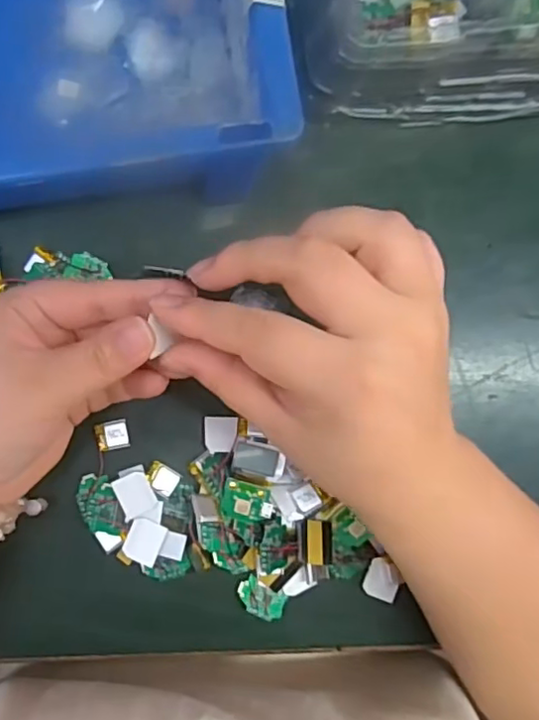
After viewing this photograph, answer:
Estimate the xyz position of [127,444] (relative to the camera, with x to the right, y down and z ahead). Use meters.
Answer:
(-0.079, 0.045, 0.308)

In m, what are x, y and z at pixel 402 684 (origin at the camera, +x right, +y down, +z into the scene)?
(0.058, 0.156, 0.305)

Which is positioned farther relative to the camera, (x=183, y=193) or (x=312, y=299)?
(x=183, y=193)

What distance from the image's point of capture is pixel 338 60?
0.943 ft

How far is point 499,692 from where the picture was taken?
296 millimetres

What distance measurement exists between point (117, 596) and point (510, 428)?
0.734 feet

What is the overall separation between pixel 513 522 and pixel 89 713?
0.630 feet

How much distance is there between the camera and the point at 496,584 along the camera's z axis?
0.26m

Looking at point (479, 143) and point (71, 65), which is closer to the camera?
point (71, 65)

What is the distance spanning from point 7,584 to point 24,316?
0.15 meters

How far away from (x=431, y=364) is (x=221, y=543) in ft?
0.46

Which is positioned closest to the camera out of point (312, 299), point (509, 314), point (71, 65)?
point (312, 299)

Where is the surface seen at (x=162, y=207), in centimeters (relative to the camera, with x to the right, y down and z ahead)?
(-6.2, -8.2, 32.3)

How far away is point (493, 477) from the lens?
0.905 feet

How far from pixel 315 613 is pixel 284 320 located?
0.628ft

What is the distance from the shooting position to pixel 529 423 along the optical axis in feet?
1.16

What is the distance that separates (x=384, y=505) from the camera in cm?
25.8

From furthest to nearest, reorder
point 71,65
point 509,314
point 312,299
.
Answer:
point 509,314
point 71,65
point 312,299

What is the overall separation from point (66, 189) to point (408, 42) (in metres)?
0.17

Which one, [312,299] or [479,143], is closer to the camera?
[312,299]

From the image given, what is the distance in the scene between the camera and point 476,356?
0.35m

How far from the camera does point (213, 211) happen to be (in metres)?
0.33

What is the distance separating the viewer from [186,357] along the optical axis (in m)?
0.24
